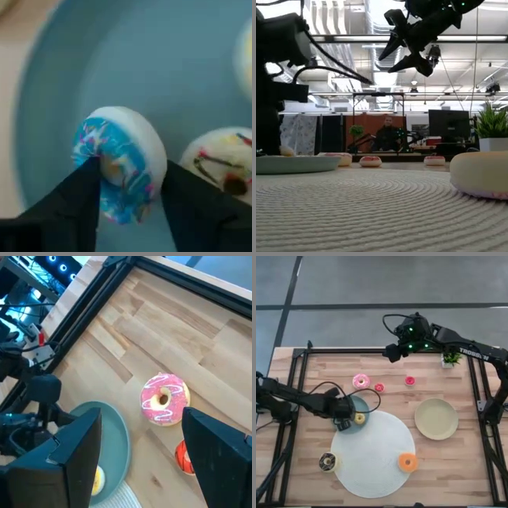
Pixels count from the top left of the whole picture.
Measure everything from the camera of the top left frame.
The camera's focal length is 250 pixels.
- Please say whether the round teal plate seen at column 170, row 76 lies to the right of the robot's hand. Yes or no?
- Yes.
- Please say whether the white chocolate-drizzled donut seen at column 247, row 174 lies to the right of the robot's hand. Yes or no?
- Yes.
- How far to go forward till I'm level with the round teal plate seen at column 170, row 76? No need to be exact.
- Close to 1 in.
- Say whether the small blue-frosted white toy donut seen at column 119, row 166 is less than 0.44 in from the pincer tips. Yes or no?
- No.
